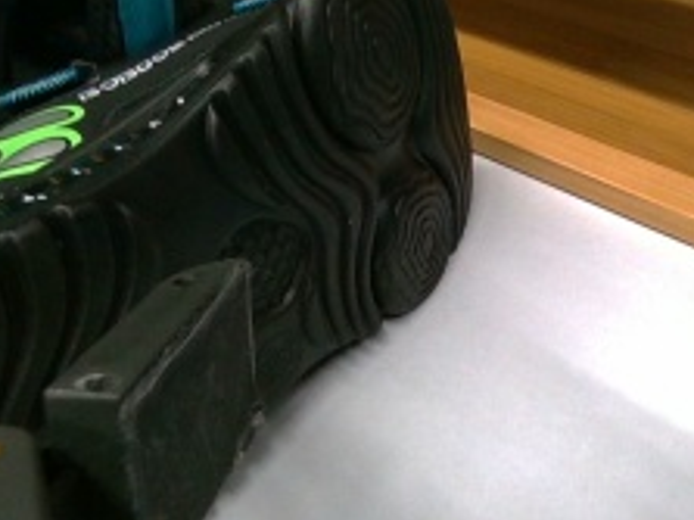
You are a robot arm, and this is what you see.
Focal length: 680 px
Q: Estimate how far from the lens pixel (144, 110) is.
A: 13.1 centimeters
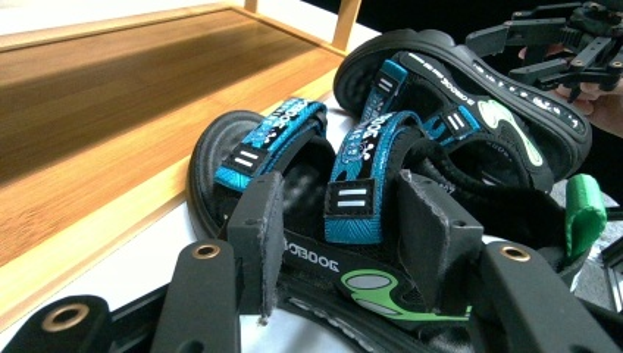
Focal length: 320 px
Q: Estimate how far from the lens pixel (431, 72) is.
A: 21.3 centimeters
